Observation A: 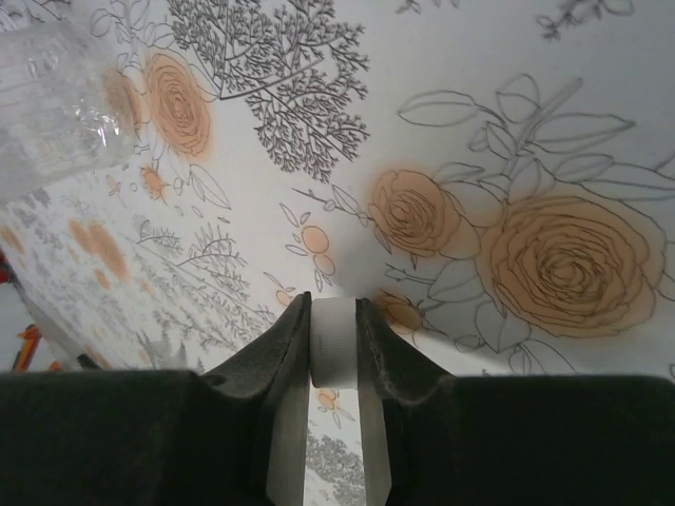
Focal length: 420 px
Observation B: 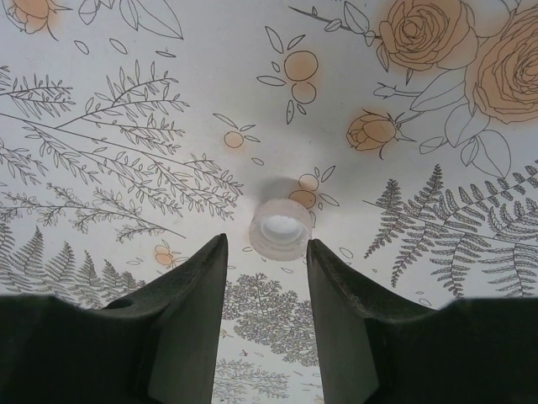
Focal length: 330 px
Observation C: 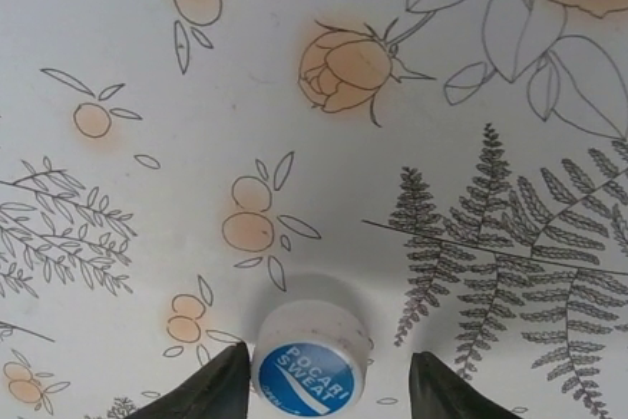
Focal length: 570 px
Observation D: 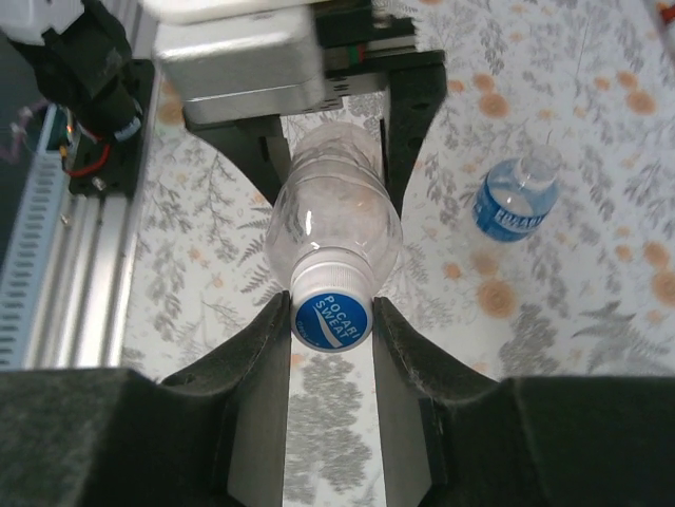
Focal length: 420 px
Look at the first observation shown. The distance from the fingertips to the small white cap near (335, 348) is 0.023 meters.
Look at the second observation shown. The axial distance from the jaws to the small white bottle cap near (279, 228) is 0.017 meters.
